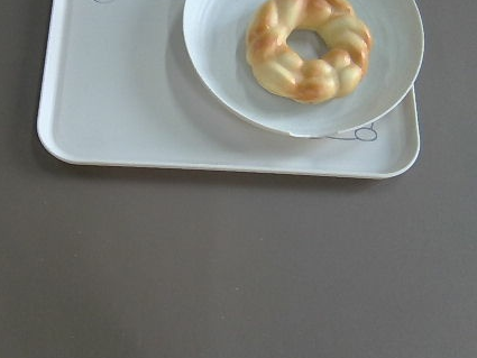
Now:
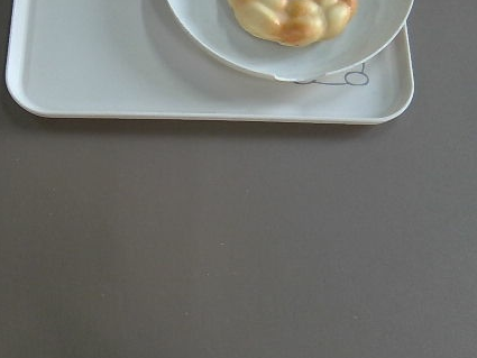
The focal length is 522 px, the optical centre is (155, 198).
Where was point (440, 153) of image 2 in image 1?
[444, 208]
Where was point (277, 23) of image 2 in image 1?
[293, 82]
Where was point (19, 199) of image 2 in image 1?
[47, 241]
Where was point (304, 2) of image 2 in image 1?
[319, 64]
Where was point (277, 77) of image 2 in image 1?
[292, 134]
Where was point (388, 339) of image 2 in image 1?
out of view
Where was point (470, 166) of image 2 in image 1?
[472, 221]
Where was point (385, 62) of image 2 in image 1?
[393, 118]
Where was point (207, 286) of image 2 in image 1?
[222, 330]
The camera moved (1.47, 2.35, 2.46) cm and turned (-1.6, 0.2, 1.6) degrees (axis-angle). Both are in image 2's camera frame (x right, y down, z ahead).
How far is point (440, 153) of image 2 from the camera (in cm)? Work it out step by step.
Match in image 1: (444, 208)
Lens distortion: small
Without the rotation = (444, 208) rotated by (1.6, -0.2, -1.6) degrees = (442, 185)
Disparity in y = 185 − 153 = 32 px
Pixels from centre = 185 − 198 = -13 px
Depth = (focal length × move down − pixels from centre × move ahead) / disparity = (522 × 2.35 − (-13) × 2.46) / 32 = (1226.7 − (-31.98)) / 32 = 1258.68 / 32 = 39.3 cm
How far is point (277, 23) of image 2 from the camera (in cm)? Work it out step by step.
Match in image 1: (293, 82)
Lens distortion: small
Without the rotation = (293, 82) rotated by (1.6, -0.2, -1.6) degrees = (288, 63)
Disparity in y = 63 − 23 = 40 px
Pixels from centre = 63 − 198 = -135 px
Depth = (focal length × move down − pixels from centre × move ahead) / disparity = (522 × 2.35 − (-135) × 2.46) / 40 = (1226.7 − (-332.1)) / 40 = 1558.8 / 40 = 39.0 cm
